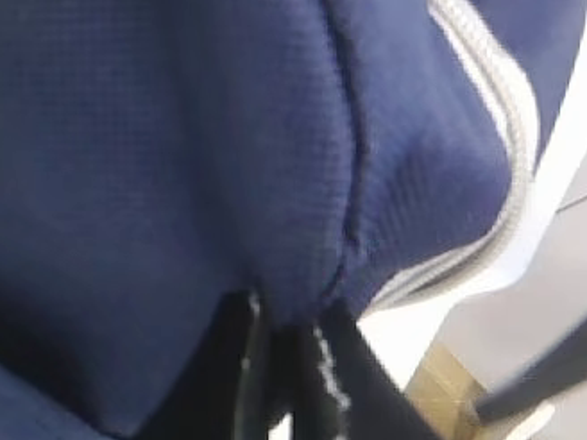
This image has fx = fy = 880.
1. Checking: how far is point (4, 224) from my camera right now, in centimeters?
13.2
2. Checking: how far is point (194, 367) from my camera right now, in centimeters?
9.8
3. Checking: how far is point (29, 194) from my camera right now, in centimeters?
12.6
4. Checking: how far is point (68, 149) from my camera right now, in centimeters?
11.9
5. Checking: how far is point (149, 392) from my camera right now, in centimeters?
14.5
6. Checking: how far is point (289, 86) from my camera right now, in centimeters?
10.3
